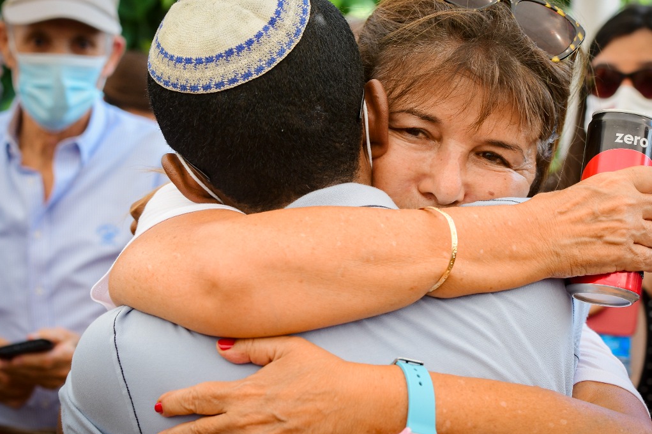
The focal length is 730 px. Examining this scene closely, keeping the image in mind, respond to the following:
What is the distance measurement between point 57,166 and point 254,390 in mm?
2876

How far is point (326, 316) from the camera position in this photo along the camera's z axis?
1.32 m

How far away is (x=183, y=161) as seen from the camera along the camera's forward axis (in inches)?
60.2

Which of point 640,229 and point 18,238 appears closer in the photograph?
point 640,229

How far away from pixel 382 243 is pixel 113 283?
57 centimetres

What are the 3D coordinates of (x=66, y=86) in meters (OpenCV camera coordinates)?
(-1.40, -0.71, 3.98)

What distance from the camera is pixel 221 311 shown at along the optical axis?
131cm

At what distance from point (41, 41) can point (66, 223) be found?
116 centimetres

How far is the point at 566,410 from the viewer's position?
139 cm

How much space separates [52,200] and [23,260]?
0.33 metres

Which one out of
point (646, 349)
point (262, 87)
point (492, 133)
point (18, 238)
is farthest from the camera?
point (18, 238)

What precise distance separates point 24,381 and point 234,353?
2.41 meters

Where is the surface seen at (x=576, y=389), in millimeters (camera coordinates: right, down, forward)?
(573, 395, 1653)

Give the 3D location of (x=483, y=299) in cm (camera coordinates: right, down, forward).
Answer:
(30, 16, 140)

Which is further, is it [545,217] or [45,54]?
[45,54]

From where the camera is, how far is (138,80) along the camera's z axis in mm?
5548

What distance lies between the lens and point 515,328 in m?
1.38

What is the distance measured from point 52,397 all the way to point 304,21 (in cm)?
280

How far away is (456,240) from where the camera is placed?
1368 mm

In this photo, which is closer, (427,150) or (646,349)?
(427,150)

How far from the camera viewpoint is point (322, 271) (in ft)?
4.29

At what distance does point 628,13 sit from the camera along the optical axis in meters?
3.58

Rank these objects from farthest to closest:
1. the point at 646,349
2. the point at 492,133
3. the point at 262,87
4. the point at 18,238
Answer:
the point at 18,238 > the point at 646,349 > the point at 492,133 > the point at 262,87
